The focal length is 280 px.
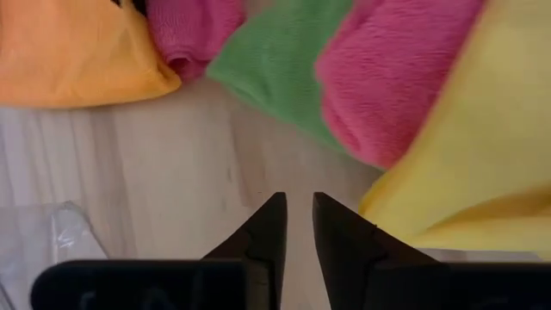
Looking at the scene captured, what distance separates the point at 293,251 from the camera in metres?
0.203

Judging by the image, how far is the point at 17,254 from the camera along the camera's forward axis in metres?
0.278

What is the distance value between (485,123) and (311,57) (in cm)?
10.1

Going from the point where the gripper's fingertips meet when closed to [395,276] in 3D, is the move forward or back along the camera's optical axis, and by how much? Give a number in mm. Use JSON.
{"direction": "back", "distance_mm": 62}

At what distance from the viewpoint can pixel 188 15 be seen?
0.199m

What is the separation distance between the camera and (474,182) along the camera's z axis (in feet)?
0.396

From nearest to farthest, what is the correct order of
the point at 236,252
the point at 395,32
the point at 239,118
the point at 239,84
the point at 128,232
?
the point at 236,252 → the point at 395,32 → the point at 239,84 → the point at 239,118 → the point at 128,232

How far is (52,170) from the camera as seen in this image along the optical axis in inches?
10.42

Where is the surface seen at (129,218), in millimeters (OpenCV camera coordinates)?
(-129, 52, 241)

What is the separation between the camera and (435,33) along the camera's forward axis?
0.371ft

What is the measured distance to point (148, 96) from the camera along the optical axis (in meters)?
0.217

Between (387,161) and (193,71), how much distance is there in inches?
6.07

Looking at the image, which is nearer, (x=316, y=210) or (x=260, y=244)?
(x=260, y=244)

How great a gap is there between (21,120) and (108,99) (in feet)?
0.430

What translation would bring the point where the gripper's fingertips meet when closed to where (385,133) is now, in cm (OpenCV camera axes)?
(4.6, -3.2, 3.7)

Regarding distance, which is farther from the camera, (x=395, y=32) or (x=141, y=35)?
(x=141, y=35)

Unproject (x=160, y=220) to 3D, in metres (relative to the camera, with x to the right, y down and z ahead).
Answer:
(-0.098, 0.053, 0.233)

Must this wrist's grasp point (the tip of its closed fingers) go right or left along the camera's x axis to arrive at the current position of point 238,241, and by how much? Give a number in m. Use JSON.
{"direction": "left", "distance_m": 0.019}

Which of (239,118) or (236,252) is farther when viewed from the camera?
(239,118)

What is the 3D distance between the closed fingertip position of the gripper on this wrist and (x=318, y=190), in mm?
90

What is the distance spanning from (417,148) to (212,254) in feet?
0.340

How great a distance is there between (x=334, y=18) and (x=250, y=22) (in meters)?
0.053

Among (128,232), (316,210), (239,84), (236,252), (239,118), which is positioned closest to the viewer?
(236,252)

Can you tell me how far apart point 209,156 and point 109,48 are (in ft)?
0.355

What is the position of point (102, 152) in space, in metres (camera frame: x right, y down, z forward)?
(-0.156, -0.005, 0.248)

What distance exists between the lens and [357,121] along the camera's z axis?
0.487 ft

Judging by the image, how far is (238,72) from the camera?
0.608ft
